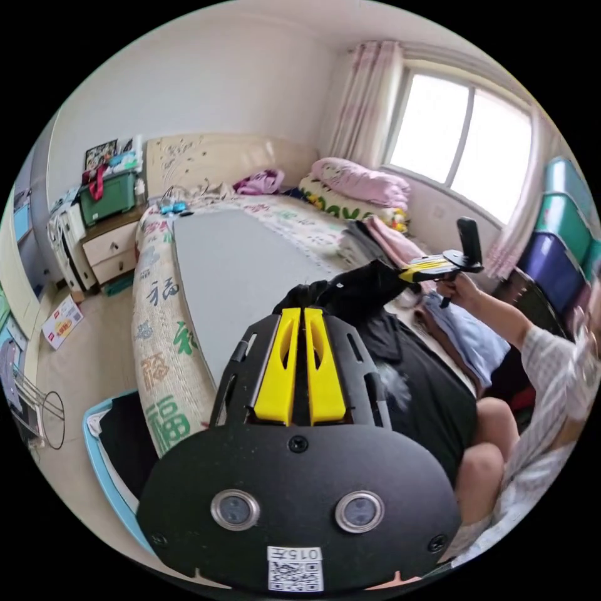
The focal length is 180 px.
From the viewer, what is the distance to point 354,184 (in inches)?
44.10

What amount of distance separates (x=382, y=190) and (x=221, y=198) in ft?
4.007

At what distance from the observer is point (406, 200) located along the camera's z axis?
1.168m

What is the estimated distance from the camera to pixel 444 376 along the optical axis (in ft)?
1.162

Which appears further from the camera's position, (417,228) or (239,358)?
(417,228)

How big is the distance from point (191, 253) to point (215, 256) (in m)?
0.104

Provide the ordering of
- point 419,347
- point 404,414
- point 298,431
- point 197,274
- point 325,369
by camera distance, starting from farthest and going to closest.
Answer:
point 197,274
point 419,347
point 404,414
point 325,369
point 298,431

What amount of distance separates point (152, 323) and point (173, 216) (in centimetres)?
90.8

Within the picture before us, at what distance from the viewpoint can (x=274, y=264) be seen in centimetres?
59.8

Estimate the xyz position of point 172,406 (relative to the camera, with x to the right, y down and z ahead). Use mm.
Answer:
(-243, 188, 239)

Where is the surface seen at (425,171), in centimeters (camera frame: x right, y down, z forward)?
(127.3, -139.3, 121.7)

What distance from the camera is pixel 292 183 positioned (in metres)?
1.746

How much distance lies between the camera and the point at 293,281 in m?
0.544

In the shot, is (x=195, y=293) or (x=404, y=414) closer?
(x=404, y=414)

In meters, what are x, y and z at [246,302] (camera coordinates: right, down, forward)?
(-0.146, -0.010, 0.446)

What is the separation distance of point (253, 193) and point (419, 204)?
1586 millimetres

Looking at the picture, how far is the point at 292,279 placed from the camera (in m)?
0.552

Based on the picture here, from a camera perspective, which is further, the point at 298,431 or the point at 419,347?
the point at 419,347

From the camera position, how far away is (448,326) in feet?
1.535

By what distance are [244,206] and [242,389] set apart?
54.37 inches

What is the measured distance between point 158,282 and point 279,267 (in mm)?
426

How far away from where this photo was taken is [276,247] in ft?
2.276

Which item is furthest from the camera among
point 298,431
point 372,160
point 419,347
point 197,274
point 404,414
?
point 372,160
